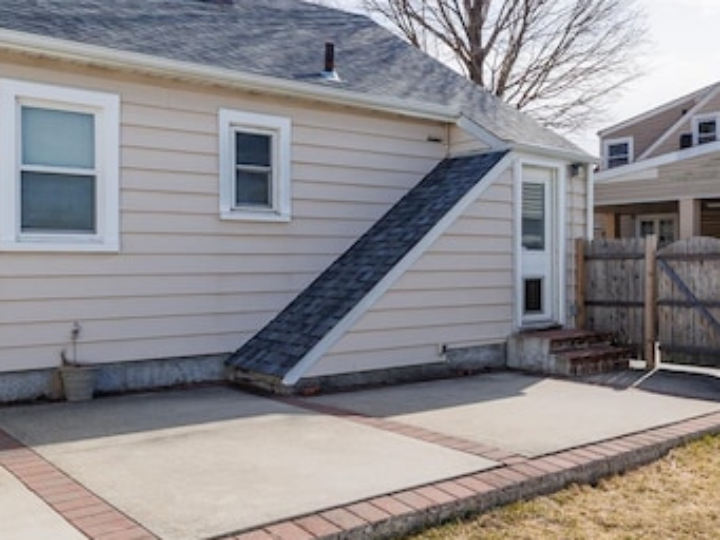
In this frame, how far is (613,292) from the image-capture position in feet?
32.9

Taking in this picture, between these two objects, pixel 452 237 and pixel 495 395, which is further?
pixel 452 237

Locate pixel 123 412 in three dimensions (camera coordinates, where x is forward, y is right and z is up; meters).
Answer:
(6.44, -1.96, -1.19)

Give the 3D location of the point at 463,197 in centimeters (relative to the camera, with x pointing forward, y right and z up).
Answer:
(860, 121, 84)

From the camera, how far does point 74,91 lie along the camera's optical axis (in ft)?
23.6

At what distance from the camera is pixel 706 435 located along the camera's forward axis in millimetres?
5753

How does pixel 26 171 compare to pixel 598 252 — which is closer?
pixel 26 171

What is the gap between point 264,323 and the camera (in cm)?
841

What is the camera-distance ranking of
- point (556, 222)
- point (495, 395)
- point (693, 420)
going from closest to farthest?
point (693, 420)
point (495, 395)
point (556, 222)

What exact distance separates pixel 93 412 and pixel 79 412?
12 cm

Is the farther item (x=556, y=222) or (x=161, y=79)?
(x=556, y=222)

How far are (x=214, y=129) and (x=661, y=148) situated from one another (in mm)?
19940

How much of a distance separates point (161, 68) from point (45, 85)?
1.05 metres

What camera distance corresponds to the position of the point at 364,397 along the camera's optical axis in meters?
7.09

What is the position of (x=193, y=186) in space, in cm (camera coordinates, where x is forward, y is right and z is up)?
(792, -171, 86)

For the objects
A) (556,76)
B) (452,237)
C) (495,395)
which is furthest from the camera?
(556,76)

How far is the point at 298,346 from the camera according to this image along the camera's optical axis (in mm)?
7591

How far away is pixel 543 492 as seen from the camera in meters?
4.40

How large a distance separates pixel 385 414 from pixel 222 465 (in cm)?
191

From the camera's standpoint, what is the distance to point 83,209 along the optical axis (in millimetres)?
7340

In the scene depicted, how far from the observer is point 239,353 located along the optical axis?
8125 millimetres

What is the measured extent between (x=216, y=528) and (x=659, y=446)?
3307 millimetres

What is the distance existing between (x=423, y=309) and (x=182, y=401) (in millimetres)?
2762
